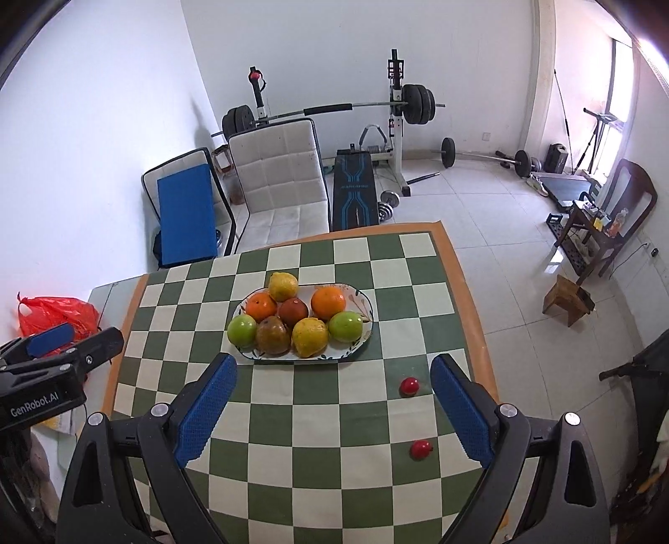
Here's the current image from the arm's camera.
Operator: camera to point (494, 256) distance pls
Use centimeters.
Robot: 142.7 cm.
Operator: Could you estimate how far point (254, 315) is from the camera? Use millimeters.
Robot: 466 mm.
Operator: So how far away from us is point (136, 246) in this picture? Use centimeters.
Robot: 96.6 cm.
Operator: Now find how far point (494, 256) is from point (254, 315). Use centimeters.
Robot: 155.3 cm.
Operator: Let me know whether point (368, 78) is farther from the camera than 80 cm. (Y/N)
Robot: Y.
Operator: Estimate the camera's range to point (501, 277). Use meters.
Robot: 1.328 m.
